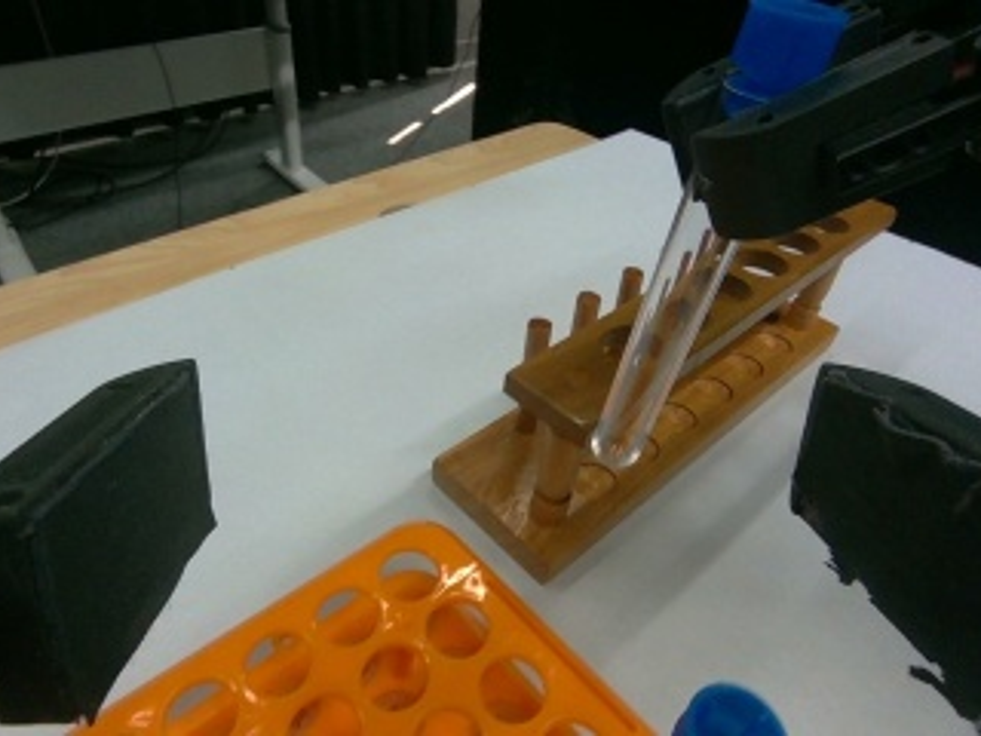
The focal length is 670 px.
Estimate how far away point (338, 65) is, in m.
2.378
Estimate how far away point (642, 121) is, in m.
1.271
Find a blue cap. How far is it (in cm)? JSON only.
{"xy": [798, 41], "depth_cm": 11.2}
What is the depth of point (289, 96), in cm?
174.9
